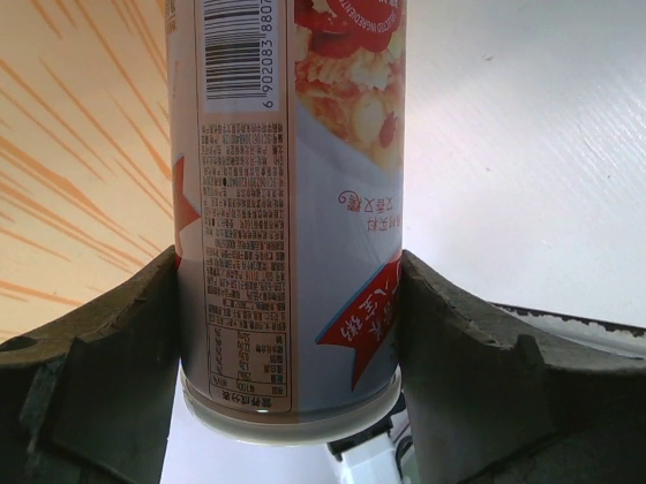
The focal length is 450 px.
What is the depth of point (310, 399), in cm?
10.3
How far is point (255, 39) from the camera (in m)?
0.091
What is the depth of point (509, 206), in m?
0.209
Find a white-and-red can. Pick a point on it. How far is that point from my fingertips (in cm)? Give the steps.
Where the fingertips would meet: pixel (293, 258), depth ≈ 14.9 cm
White-and-red can: pixel (285, 186), depth ≈ 9.4 cm
Ahead = object depth − fingertip depth = 9.4 − 14.9 = -5.5 cm
Right of the fingertips ≈ -0.1 cm
Down from the fingertips ≈ -2.1 cm
Straight-line distance = √(ahead² + right² + down²) = √((-5.5)² + (-0.1)² + (-2.1)²) = 5.9 cm
